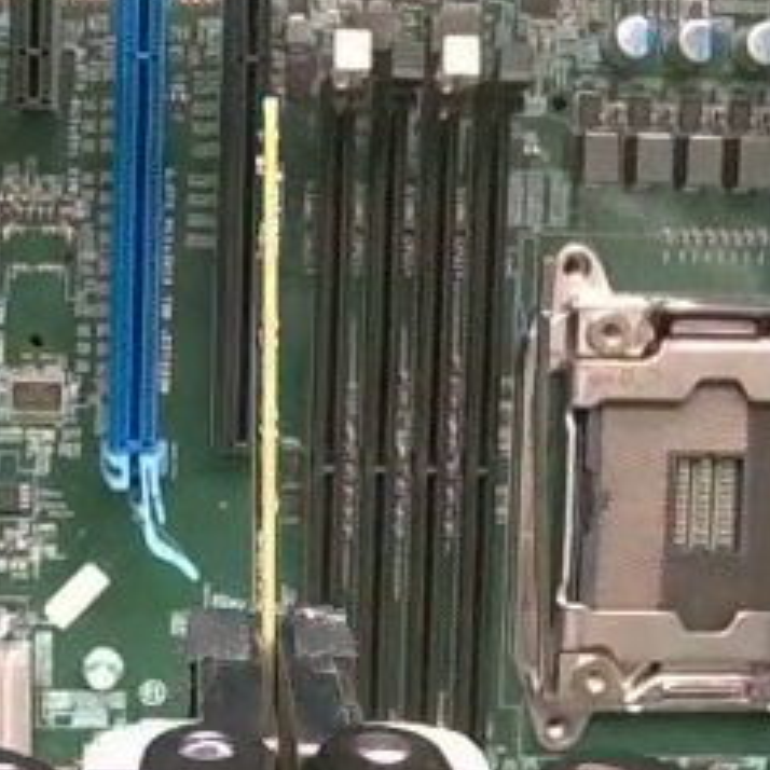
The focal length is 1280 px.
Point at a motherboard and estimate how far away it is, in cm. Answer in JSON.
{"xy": [11, 270], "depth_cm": 25.1}
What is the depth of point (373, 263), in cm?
25.1
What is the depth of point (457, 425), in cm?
25.4
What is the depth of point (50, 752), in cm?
25.5
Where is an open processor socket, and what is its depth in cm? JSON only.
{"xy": [700, 496], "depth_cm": 25.6}
